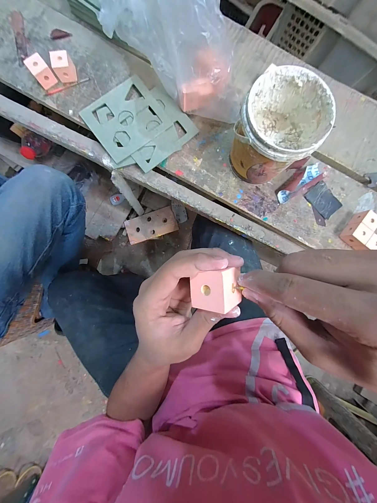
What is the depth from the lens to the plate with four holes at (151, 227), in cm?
65.3
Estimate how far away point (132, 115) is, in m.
0.351
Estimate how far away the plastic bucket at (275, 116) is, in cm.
31.3
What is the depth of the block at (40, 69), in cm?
34.1
